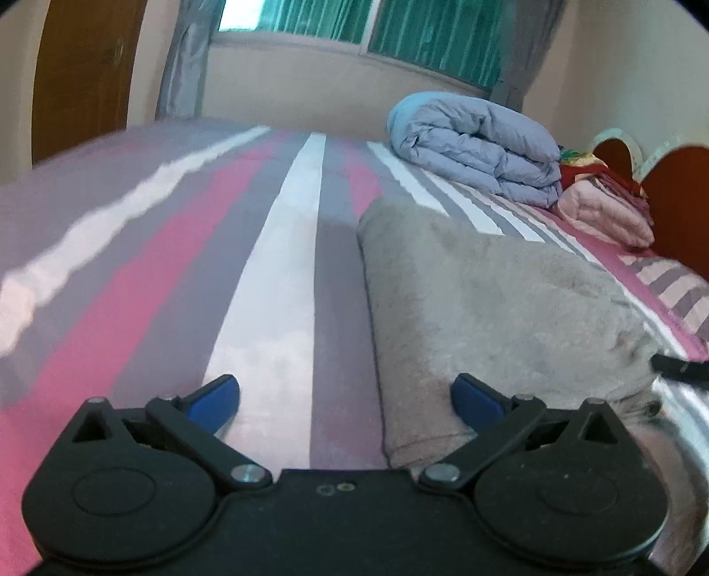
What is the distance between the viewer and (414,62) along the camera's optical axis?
1.380 metres

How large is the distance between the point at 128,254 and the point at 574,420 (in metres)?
0.296

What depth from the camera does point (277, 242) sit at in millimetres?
293

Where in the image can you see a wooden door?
(84, 75)

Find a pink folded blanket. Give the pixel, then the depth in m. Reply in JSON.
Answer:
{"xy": [607, 208], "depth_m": 0.805}

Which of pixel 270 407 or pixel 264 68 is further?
pixel 264 68

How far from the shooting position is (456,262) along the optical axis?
0.235 meters

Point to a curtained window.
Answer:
[364,22]

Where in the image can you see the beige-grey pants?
(487,310)

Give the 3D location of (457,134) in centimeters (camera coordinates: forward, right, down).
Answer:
(77.0, 28.6, -44.9)

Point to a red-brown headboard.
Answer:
(678, 199)

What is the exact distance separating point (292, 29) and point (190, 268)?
5.371ft

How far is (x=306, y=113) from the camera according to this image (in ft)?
4.594

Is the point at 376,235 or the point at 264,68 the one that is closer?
the point at 376,235

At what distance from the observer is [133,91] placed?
44.15 inches

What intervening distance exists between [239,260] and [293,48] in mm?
1540

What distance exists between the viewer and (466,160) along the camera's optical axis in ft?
2.591

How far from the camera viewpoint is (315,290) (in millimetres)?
239

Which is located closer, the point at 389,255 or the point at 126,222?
the point at 389,255

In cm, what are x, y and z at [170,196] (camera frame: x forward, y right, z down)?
(34.6, -21.8, -13.0)

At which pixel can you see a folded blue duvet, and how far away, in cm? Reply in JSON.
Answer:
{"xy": [479, 146], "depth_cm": 78.2}

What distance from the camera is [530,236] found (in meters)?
0.526

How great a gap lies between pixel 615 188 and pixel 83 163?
1.426m
